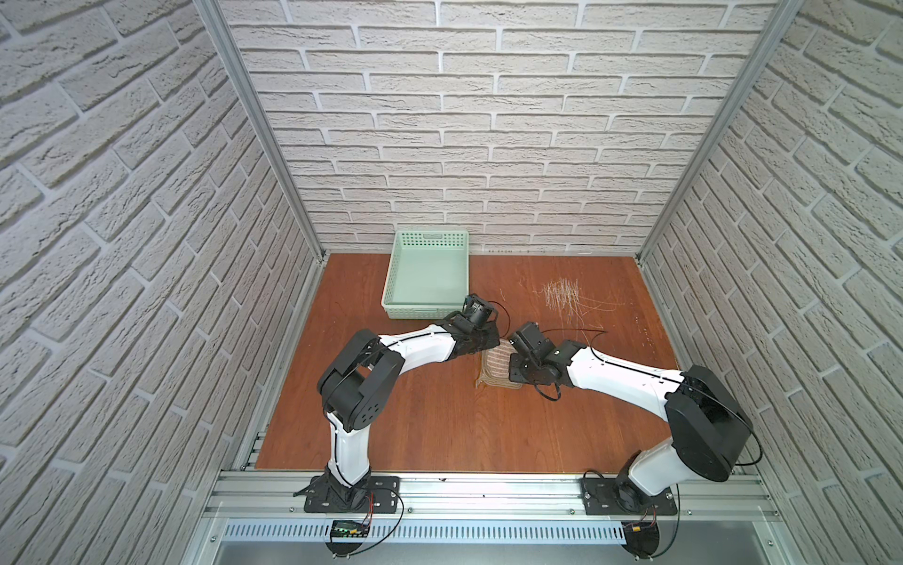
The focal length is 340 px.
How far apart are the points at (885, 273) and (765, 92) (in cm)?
48.1
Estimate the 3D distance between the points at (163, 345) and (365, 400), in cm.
42.6
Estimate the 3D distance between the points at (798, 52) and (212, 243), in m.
1.280
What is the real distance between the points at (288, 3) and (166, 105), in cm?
33.0
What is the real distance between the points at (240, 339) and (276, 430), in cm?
24.2
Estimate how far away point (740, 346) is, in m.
0.830
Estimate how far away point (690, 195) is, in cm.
102.5
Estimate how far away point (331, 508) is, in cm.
73.6
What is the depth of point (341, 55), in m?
0.785
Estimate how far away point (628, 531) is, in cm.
72.3
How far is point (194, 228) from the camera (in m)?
0.686
